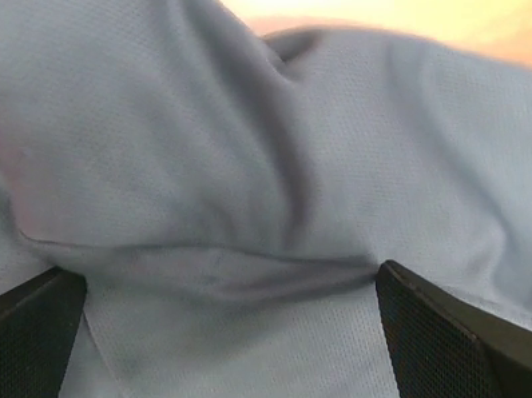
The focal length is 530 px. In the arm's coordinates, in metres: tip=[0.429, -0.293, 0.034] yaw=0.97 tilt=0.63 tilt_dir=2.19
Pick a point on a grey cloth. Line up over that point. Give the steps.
Grey cloth: at (98, 126)
Where the gripper would land: (213, 249)
Gap right in the picture ≈ -0.033 m
Gap up in the picture ≈ 0.041 m
Picture right, in the arm's axes = (cos(yaw), sin(yaw)) = (cos(0.97), sin(0.97)) = (0.565, 0.825)
Picture up, in the arm's axes = (-sin(yaw), cos(yaw)) = (-0.825, 0.565)
Move = gap right * picture right + gap up * picture up = -0.033 * (0.565, 0.825) + 0.041 * (-0.825, 0.565) = (-0.052, -0.004) m
New position = tip + move = (0.429, -0.293) + (-0.052, -0.004) = (0.377, -0.297) m
Length of the move = sqrt((-0.052)^2 + (-0.004)^2) = 0.052 m
Lined up to begin with (within 0.02 m)? 0.052 >= 0.02, so no
